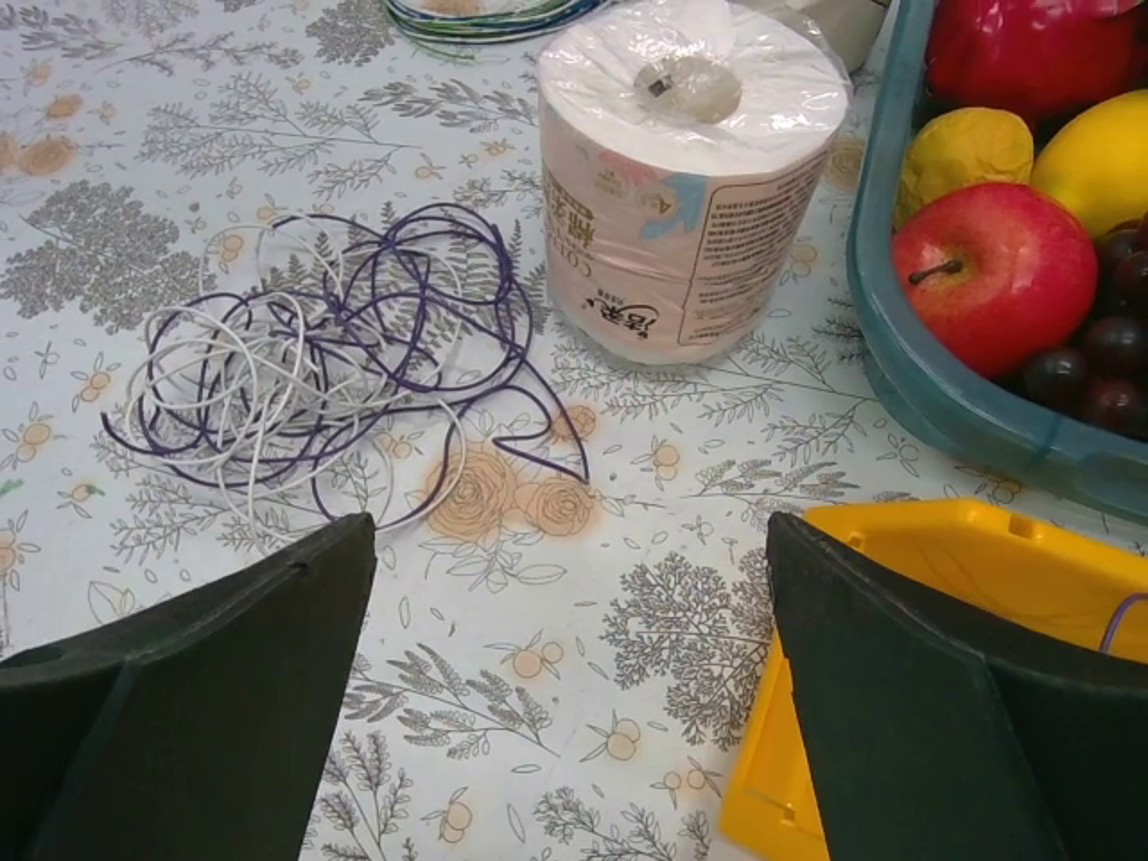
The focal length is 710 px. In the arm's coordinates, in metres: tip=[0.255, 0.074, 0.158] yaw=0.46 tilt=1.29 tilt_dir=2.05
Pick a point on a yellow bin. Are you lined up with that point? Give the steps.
Yellow bin: at (1053, 582)
Spot straight below the gripper: (592, 636)
Offset right in the image ~ 0.150 m
Offset up in the image ~ 0.006 m
Image right, in the arm's axes = (cos(yaw), sin(yaw)) = (cos(0.46), sin(0.46)) = (0.896, 0.444)
Image up, in the arm's axes = (-sin(yaw), cos(yaw)) = (-0.444, 0.896)
Move = offset right * image right + offset up * image up = 0.150 * (0.896, 0.444) + 0.006 * (-0.444, 0.896) = (0.132, 0.072) m
Target = tip + move = (0.255, 0.074) + (0.132, 0.072) = (0.387, 0.146) m
Distance to move = sqrt(0.132**2 + 0.072**2) = 0.150 m
Lined up (within 0.02 m)? 0.150 >= 0.02, so no
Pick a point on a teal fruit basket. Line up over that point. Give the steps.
Teal fruit basket: at (962, 413)
Spot straight below the gripper: (592, 636)
Offset right in the image ~ 0.124 m
Offset up in the image ~ 0.057 m
Image right, in the arm's axes = (cos(yaw), sin(yaw)) = (cos(0.46), sin(0.46)) = (0.896, 0.444)
Image up, in the arm's axes = (-sin(yaw), cos(yaw)) = (-0.444, 0.896)
Move = offset right * image right + offset up * image up = 0.124 * (0.896, 0.444) + 0.057 * (-0.444, 0.896) = (0.086, 0.106) m
Target = tip + move = (0.255, 0.074) + (0.086, 0.106) = (0.341, 0.180) m
Distance to move = sqrt(0.086**2 + 0.106**2) = 0.136 m
Lined up to begin with (within 0.02 m)? 0.136 >= 0.02, so no
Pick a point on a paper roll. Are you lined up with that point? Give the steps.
Paper roll: at (695, 115)
Spot straight below the gripper: (592, 636)
Offset right in the image ~ 0.042 m
Offset up in the image ~ 0.161 m
Image right, in the arm's axes = (cos(yaw), sin(yaw)) = (cos(0.46), sin(0.46)) = (0.896, 0.444)
Image up, in the arm's axes = (-sin(yaw), cos(yaw)) = (-0.444, 0.896)
Move = offset right * image right + offset up * image up = 0.042 * (0.896, 0.444) + 0.161 * (-0.444, 0.896) = (-0.034, 0.163) m
Target = tip + move = (0.255, 0.074) + (-0.034, 0.163) = (0.221, 0.237) m
Distance to move = sqrt((-0.034)**2 + 0.163**2) = 0.167 m
Lined up (within 0.02 m)? 0.167 >= 0.02, so no
